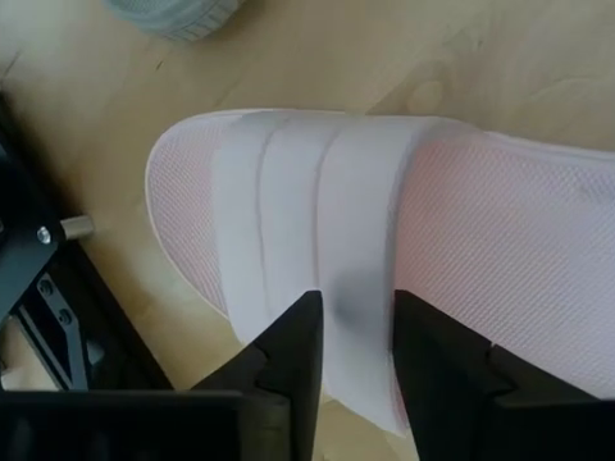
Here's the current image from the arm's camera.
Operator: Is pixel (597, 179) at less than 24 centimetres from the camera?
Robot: Yep.
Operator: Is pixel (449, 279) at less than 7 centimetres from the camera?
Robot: Nope.
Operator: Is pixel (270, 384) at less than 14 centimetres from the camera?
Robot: Yep.
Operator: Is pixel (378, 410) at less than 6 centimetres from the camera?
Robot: Nope.
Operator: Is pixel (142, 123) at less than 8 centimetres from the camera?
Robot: Nope.
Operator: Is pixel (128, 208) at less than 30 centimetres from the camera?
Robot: Yep.
